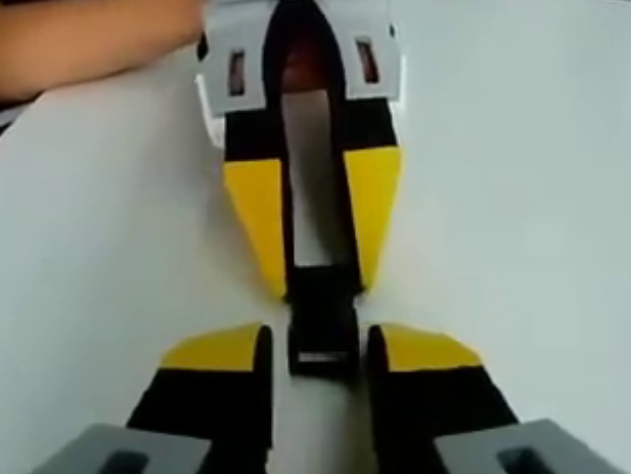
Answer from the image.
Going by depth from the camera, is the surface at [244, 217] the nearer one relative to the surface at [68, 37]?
Yes.
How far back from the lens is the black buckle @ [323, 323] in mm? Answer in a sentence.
From where the picture was taken, the black buckle @ [323, 323] is about 138 millimetres away.
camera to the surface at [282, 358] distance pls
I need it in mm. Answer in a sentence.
Measured from the camera, the surface at [282, 358] is 138 millimetres away.
